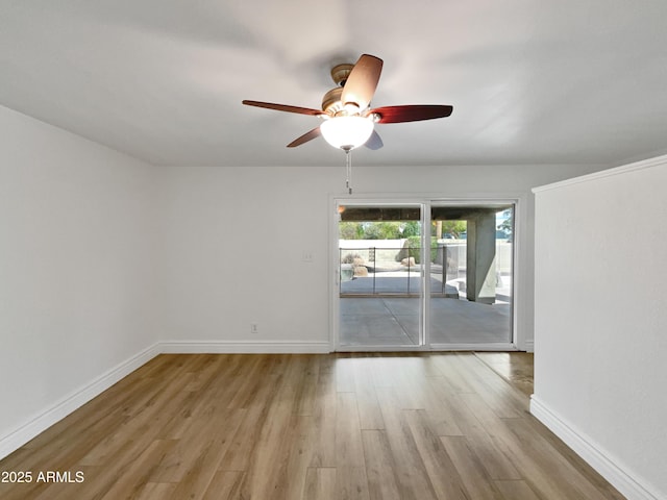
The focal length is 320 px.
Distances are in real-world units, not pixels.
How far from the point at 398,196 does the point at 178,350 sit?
11.1ft

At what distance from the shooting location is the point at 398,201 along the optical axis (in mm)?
4023

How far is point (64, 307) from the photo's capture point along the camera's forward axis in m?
2.59

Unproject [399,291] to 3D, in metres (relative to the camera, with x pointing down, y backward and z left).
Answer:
(0.56, -4.29, -0.90)

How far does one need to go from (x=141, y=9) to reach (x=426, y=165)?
3285 mm

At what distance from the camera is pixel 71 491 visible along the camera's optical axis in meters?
1.82

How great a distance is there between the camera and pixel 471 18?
1.27 m

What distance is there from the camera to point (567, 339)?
2258mm

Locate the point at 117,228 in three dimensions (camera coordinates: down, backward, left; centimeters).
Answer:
(-22, -324, 221)

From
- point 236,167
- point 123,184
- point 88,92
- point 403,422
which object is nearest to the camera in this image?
point 88,92

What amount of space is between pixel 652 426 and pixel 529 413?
1045mm

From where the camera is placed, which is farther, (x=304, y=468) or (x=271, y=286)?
(x=271, y=286)

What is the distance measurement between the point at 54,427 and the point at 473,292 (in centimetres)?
452

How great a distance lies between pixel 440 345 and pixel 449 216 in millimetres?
1683

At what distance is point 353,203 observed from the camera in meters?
4.05

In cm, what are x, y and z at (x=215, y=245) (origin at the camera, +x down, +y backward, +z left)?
(-6, -397, 148)

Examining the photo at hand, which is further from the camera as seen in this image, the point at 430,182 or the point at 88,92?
the point at 430,182

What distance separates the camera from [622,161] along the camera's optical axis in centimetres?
372

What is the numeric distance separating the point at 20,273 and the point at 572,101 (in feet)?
12.9

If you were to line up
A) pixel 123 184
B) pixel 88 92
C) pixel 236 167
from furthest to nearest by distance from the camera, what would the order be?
pixel 236 167, pixel 123 184, pixel 88 92

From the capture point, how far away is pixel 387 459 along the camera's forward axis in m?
2.06

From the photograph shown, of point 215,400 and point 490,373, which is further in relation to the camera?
point 490,373

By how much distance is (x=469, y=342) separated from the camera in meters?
4.12
